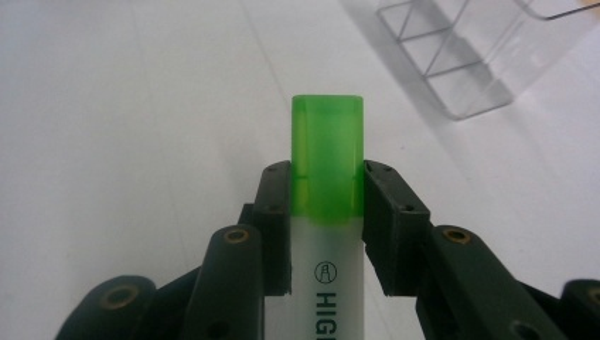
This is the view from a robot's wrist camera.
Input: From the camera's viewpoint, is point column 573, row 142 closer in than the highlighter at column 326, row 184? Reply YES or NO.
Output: NO
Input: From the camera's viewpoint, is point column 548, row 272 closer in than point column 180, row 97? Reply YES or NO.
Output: YES
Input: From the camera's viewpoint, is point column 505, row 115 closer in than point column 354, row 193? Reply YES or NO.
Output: NO
